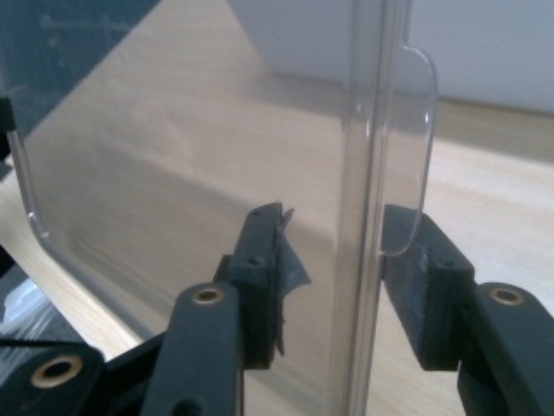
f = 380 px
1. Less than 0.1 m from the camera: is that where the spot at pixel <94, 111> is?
No
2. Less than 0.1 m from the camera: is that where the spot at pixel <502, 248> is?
No
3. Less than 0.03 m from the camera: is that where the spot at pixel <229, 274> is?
No
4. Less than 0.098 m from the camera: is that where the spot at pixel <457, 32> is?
No
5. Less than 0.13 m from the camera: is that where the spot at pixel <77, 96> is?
No
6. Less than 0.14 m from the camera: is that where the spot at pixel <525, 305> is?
Yes
